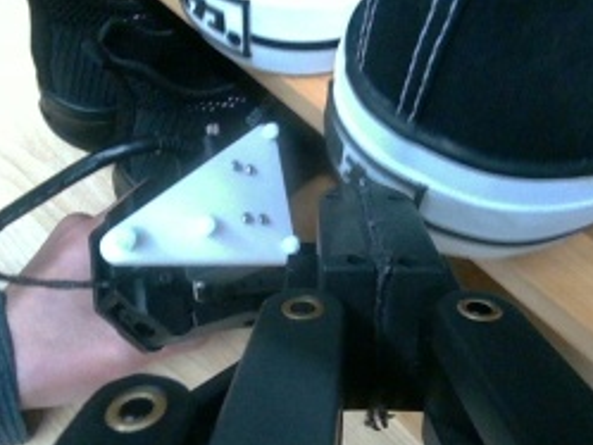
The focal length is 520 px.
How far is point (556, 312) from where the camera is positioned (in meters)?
0.11

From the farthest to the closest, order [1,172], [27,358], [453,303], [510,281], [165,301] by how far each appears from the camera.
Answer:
[1,172] → [27,358] → [165,301] → [510,281] → [453,303]

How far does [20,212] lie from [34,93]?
0.730 feet

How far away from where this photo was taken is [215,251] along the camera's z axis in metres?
0.17

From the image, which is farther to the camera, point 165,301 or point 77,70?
point 77,70

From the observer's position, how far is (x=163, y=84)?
23.0 cm

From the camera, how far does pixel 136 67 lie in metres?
0.22

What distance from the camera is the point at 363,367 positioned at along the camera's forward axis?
0.273ft

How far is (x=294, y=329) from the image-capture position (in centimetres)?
6.9

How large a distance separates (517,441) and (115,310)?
19.0 cm

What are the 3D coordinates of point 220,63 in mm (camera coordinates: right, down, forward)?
(-39, -83, 266)

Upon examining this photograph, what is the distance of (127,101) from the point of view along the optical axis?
0.25m

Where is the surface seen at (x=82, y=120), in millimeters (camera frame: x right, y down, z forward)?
(-131, -63, 318)

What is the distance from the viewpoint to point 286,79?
0.461ft

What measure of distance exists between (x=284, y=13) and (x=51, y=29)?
21.7cm

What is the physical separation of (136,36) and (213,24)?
0.460 ft

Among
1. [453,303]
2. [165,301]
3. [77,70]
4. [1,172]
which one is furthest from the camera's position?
[1,172]

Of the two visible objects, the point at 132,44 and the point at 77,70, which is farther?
the point at 77,70

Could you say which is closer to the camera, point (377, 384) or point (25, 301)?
point (377, 384)

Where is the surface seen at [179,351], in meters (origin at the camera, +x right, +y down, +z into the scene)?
(-0.066, 0.072, 0.297)

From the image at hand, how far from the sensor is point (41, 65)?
1.000 ft

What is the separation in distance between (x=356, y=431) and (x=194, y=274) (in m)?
0.14

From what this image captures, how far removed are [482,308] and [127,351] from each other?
20.1 cm
